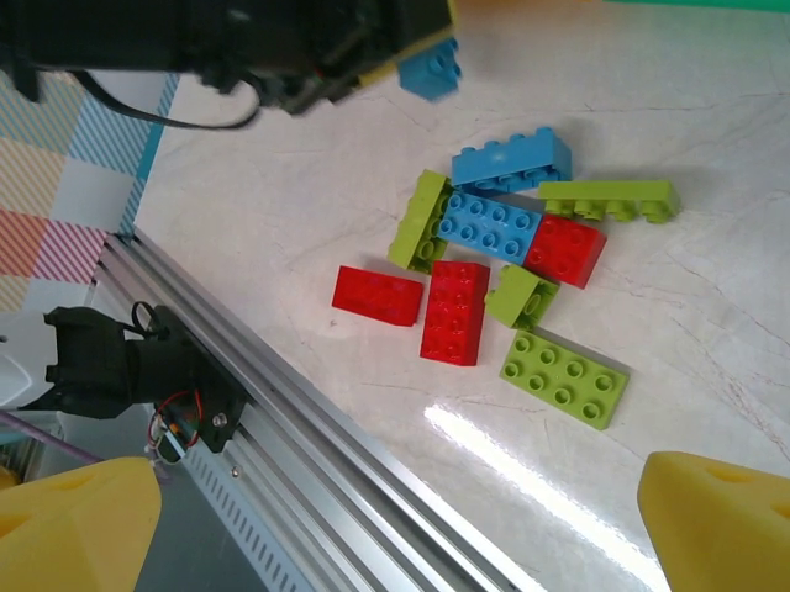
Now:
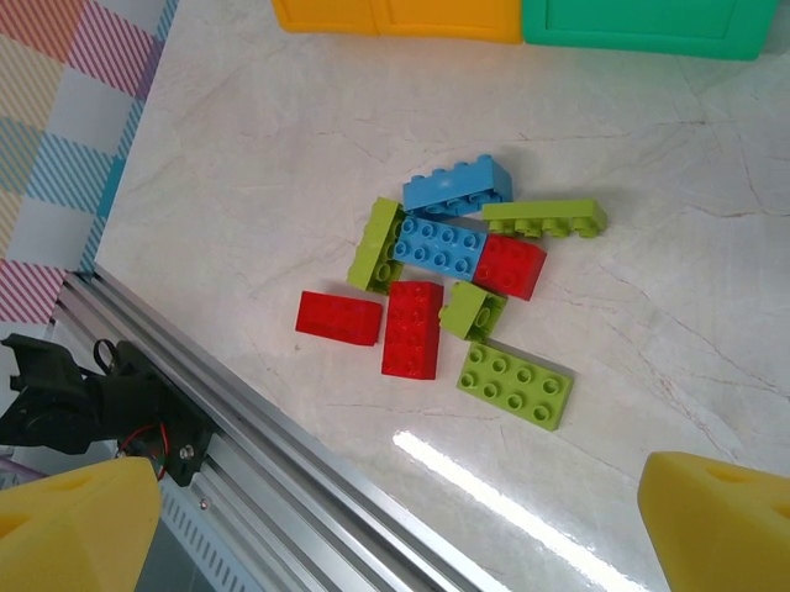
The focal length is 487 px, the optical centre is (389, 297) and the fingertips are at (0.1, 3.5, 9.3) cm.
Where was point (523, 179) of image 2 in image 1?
[586, 155]
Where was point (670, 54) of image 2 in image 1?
[771, 12]
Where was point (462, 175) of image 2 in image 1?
[518, 149]
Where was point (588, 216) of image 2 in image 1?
[660, 200]
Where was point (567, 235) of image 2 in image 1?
[632, 219]
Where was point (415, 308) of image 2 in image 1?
[459, 291]
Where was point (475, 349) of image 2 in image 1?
[522, 338]
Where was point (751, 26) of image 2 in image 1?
out of view
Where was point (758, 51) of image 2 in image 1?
out of view
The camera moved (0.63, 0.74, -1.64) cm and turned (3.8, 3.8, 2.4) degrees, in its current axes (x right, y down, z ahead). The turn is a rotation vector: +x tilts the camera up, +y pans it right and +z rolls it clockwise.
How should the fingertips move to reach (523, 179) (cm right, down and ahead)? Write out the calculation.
In image 1: (586, 155)
Lens distortion: small
Without the rotation = (586, 155) rotated by (-3.8, -3.8, -2.4) degrees = (541, 185)
Shift in x = 541 - 523 = 18 px
Pixels from centre = 541 - 389 = 152 px
Depth = (focal length · move right - pixels from centre · move ahead) / shift = (487 · 0.63 - 152 · (-1.64)) / 18 = (306.81 - (-249.28)) / 18 = 556.09 / 18 = 30.9 cm
Right of the camera = (x - centre x) · depth / focal length = (523 - 389) · 30.9 / 487 = 8.5 cm
Down from the camera = (y - centre y) · depth / focal length = (179 - 297) · 30.9 / 487 = -7.5 cm
Offset = (right, down, depth) - fingertips = (8.5, -7.5, 30.9) - (0.1, 3.5, 9.3) = (8.4, -11.0, 21.6) cm
Between the fingers? no
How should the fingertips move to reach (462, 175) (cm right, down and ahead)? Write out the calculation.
In image 1: (518, 149)
Lens distortion: small
Without the rotation = (518, 149) rotated by (-3.8, -3.8, -2.4) degrees = (477, 181)
Shift in x = 477 - 462 = 15 px
Pixels from centre = 477 - 389 = 88 px
Depth = (focal length · move right - pixels from centre · move ahead) / shift = (487 · 0.63 - 88 · (-1.64)) / 15 = (306.81 - (-144.32)) / 15 = 451.13 / 15 = 30.1 cm
Right of the camera = (x - centre x) · depth / focal length = (462 - 389) · 30.1 / 487 = 4.5 cm
Down from the camera = (y - centre y) · depth / focal length = (175 - 297) · 30.1 / 487 = -7.5 cm
Offset = (right, down, depth) - fingertips = (4.5, -7.5, 30.1) - (0.1, 3.5, 9.3) = (4.4, -11.0, 20.8) cm
Between the fingers? no
